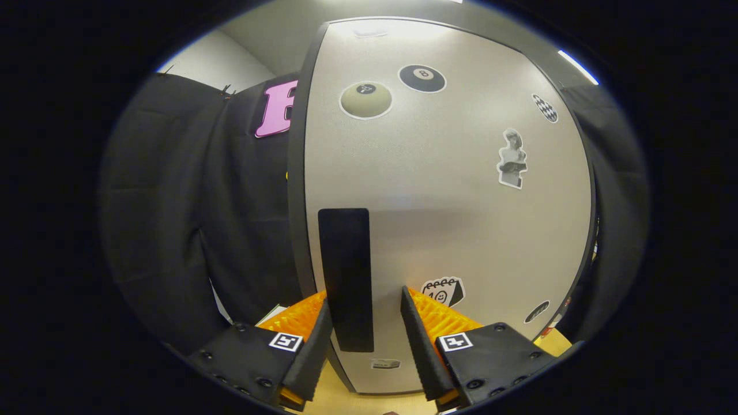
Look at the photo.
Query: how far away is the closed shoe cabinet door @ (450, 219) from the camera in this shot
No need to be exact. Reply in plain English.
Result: Looks like 0.14 m.
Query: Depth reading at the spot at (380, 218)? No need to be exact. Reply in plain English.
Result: Roughly 0.14 m from the viewpoint.
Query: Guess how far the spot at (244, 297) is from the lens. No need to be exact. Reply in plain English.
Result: Looks like 0.64 m.
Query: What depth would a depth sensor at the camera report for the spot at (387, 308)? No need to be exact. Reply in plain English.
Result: Around 0.14 m.
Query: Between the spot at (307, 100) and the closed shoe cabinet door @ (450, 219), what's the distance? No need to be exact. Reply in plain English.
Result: Close to 0.17 m.
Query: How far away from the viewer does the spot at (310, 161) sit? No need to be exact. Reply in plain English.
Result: I'd say 0.13 m.
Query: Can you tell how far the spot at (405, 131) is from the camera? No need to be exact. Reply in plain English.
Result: That's 0.13 m.
